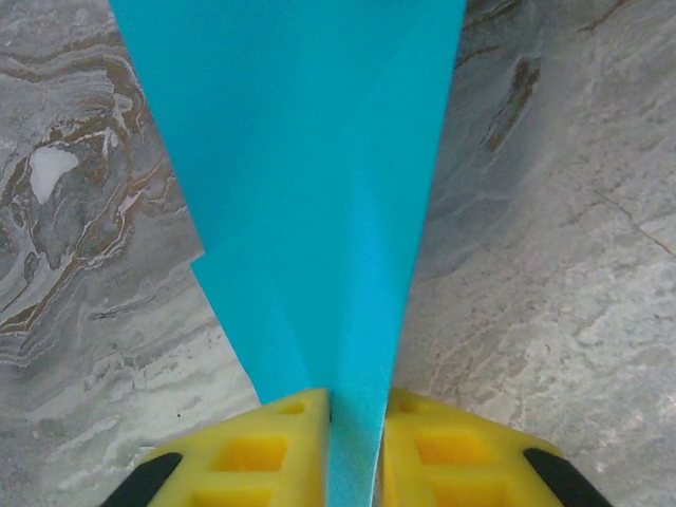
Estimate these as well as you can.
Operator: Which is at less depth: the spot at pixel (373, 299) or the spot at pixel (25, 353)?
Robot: The spot at pixel (373, 299)
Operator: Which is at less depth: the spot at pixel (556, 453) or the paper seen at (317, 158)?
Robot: The spot at pixel (556, 453)
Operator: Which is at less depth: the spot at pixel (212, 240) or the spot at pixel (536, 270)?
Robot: The spot at pixel (536, 270)
